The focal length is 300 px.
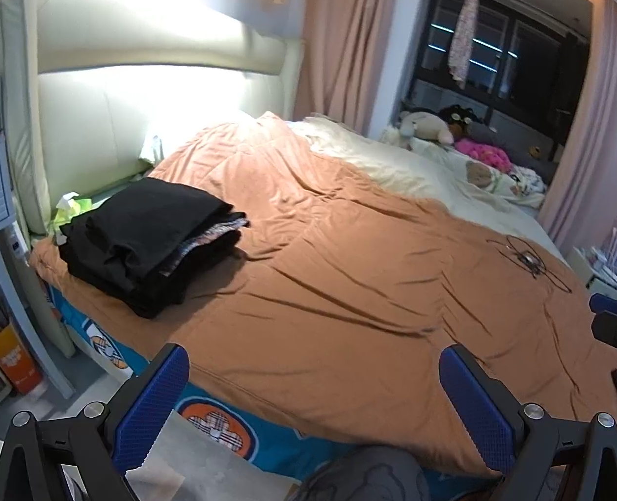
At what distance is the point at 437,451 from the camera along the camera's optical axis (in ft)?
1.132

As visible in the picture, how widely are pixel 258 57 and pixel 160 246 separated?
1.424m

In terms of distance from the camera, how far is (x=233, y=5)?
111.2cm

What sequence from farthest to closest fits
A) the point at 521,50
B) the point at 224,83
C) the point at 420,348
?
the point at 521,50
the point at 224,83
the point at 420,348

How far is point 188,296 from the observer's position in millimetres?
505

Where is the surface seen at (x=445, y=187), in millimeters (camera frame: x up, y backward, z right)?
(297, -1317, 645)

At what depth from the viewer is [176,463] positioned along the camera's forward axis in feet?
1.937

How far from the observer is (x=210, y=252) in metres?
0.528

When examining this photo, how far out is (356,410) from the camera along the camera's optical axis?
382 mm

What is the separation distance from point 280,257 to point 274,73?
1.445m

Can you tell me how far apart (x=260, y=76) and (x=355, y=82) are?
1.987 ft

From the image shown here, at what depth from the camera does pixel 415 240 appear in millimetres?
878

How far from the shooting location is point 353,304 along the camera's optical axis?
58.1 centimetres

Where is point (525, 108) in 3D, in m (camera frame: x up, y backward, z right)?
(1.293, -2.014, 1.954)

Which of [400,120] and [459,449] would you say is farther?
[400,120]

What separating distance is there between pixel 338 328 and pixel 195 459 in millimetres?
542

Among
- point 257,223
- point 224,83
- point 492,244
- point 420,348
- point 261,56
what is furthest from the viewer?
point 261,56

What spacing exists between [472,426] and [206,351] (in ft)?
1.339

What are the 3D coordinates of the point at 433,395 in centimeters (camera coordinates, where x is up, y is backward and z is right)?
(-22.7, -41.4, 19.6)

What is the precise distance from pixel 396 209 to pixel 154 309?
828mm

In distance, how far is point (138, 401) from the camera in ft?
0.230

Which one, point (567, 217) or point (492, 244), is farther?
point (567, 217)

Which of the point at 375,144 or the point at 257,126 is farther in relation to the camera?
the point at 375,144
